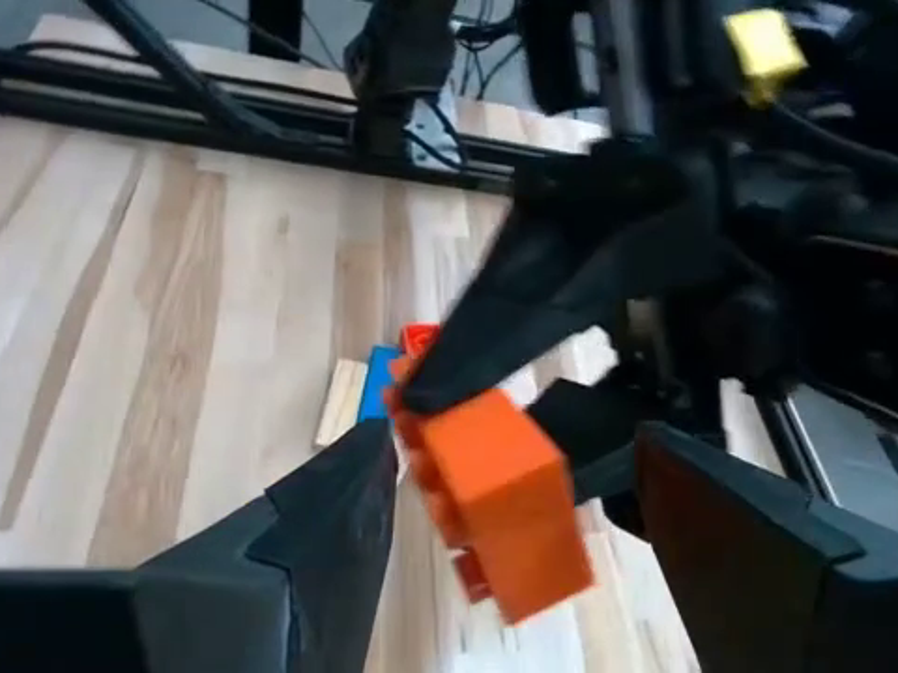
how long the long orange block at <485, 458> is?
41 mm.
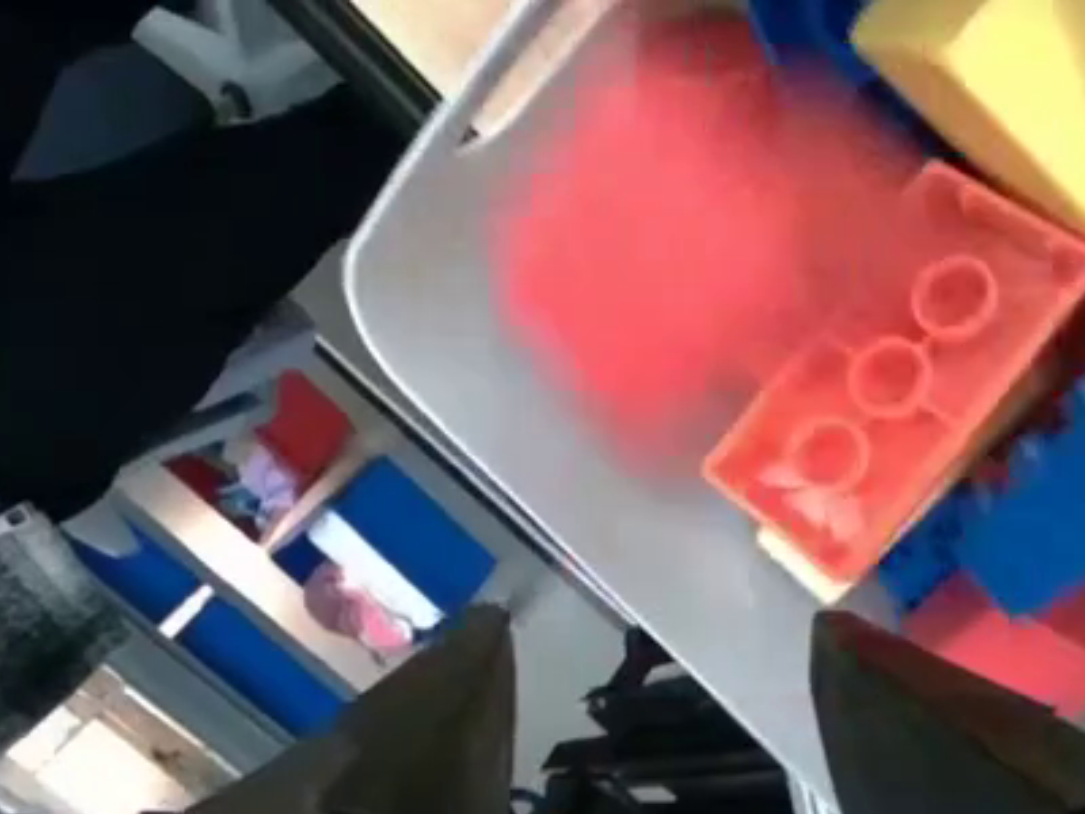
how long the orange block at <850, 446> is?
68 mm.
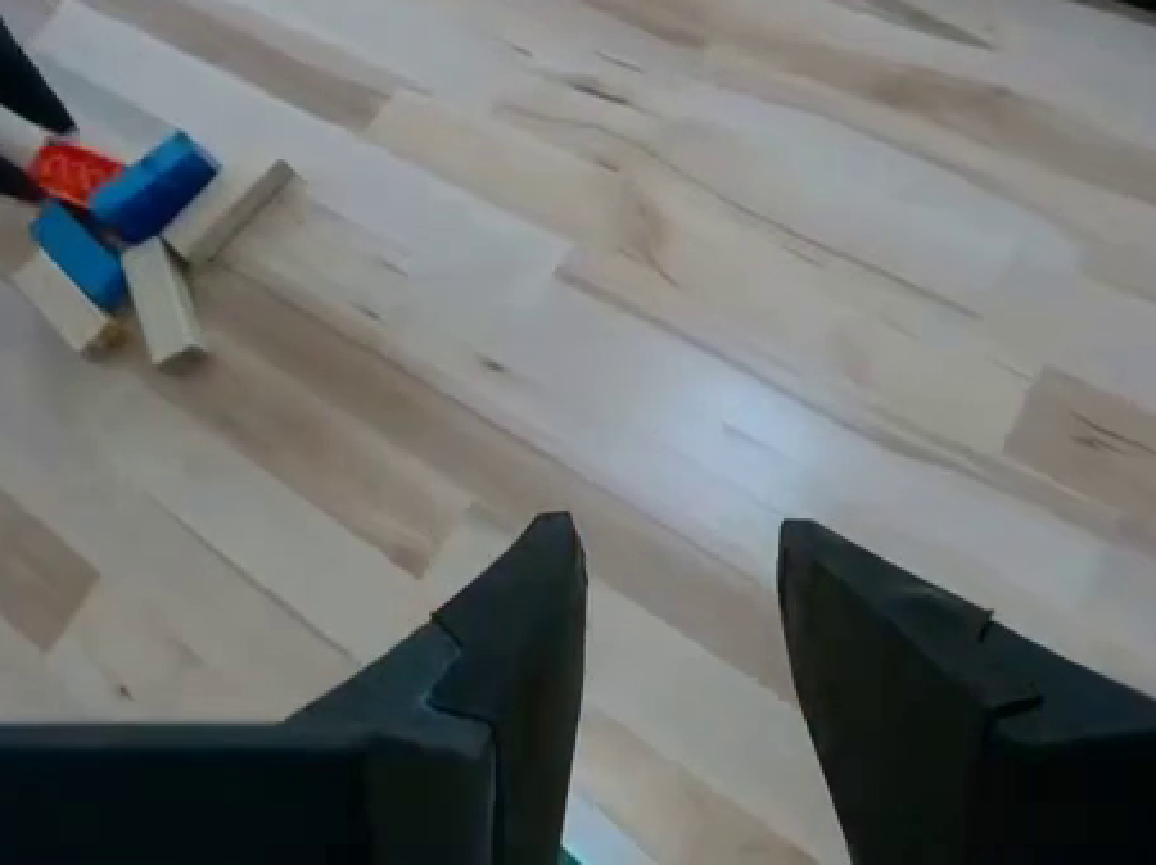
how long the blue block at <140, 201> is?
65 mm.
